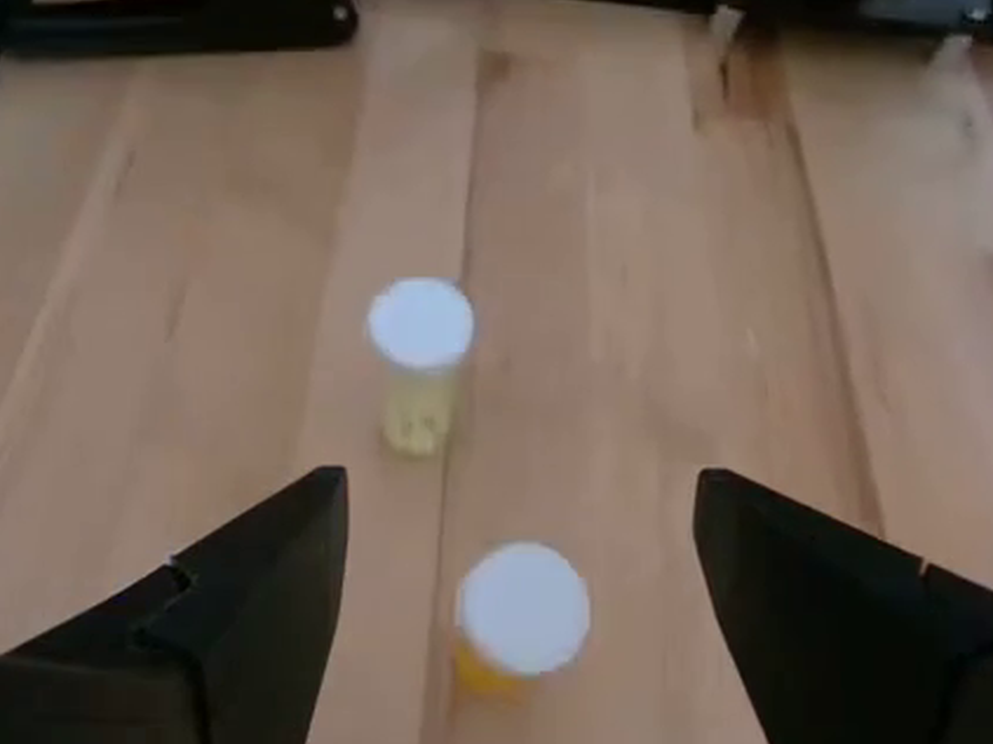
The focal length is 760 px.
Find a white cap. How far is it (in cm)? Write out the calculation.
Location: (524, 597)
Edges: (480, 564), (573, 657)
Size in pixels = √((573 - 480)² + (657 - 564)²) = 132 px
Real size ≈ 2.6 cm
Depth = focal length · real size / size in pixels = 760 · 2.6 / 132 = 15.0 cm
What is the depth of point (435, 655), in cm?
20.7
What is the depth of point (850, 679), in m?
0.071
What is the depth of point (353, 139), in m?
0.304
